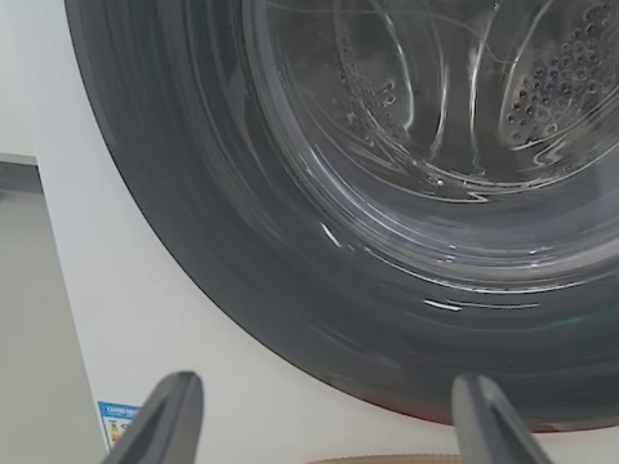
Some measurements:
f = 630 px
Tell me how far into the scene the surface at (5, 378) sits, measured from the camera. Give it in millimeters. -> 764 mm.
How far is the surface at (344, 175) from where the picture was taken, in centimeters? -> 42.1 cm.
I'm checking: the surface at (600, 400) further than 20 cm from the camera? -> Yes.
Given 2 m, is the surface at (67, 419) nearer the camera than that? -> Yes.
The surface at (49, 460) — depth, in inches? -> 25.4 in.
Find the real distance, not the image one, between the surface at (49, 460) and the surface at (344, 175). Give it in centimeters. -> 46.3 cm.
